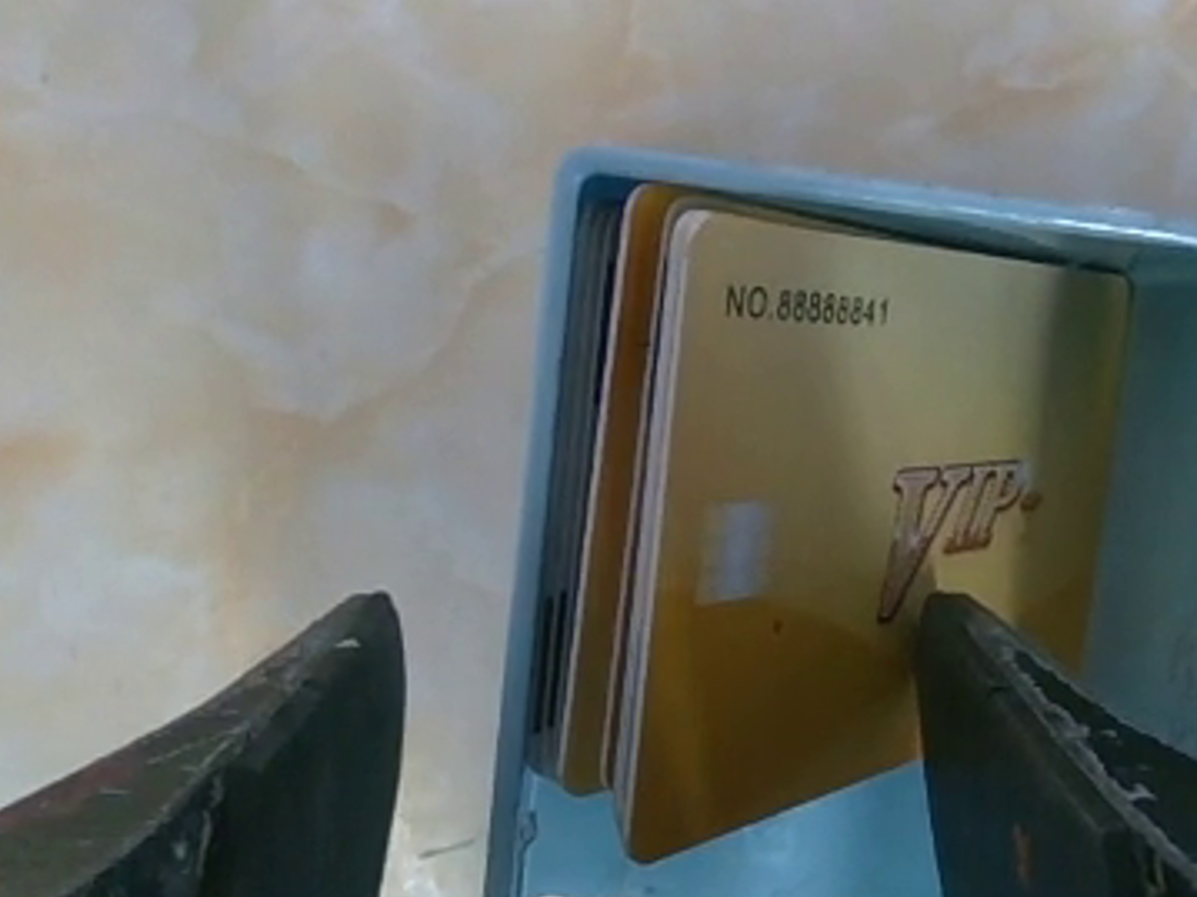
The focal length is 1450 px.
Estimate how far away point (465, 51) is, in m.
0.187
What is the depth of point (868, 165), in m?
0.196
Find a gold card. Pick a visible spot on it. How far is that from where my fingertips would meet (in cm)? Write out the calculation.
Where the fingertips would meet: at (659, 623), depth ≈ 14.9 cm
Gold card: at (888, 371), depth ≈ 13.8 cm
Ahead = object depth − fingertip depth = 13.8 − 14.9 = -1.1 cm
Right of the fingertips ≈ 2.2 cm
Down from the fingertips ≈ -2.5 cm
Distance = √(ahead² + right² + down²) = √((-1.1)² + 2.2² + (-2.5)²) = 3.5 cm
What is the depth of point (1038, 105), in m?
0.198
